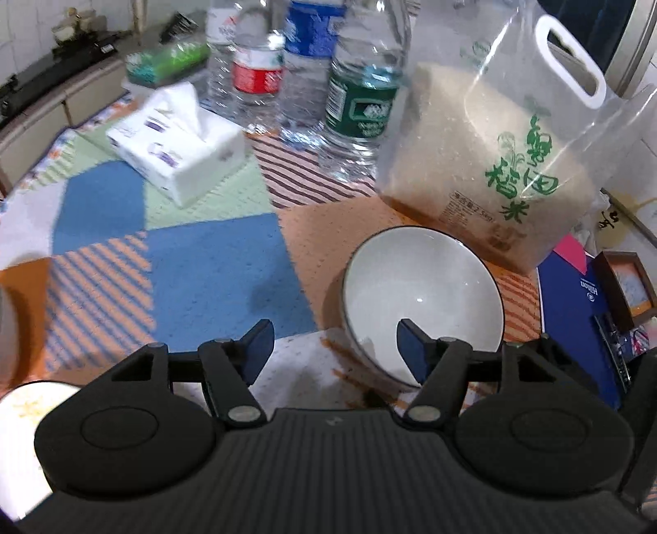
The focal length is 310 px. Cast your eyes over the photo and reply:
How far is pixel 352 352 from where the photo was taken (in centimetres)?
22.0

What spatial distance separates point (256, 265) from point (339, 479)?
8.61 inches

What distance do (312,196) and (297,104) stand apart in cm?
10.0

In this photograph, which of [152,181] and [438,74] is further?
[152,181]

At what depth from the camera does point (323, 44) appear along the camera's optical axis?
0.740 ft

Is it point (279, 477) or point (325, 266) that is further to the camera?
point (325, 266)

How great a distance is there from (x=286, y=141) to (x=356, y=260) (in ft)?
0.691

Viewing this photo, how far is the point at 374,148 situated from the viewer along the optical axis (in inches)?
11.27

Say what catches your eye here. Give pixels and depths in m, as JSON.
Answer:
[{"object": "patchwork cloth", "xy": [214, 271], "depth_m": 0.239}, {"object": "white bowl", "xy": [423, 296], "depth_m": 0.228}]

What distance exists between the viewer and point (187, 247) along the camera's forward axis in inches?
9.75

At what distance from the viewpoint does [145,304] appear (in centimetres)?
21.2

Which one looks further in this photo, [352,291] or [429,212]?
[429,212]

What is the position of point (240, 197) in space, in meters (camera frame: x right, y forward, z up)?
(-0.089, 0.287, 0.054)

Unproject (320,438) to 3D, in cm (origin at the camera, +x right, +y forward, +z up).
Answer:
(-0.2, 5.3, -3.7)

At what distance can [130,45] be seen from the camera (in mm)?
272

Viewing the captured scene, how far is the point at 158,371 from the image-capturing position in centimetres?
7.2

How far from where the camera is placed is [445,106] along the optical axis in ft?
0.677

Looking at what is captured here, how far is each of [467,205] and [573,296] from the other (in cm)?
20.5
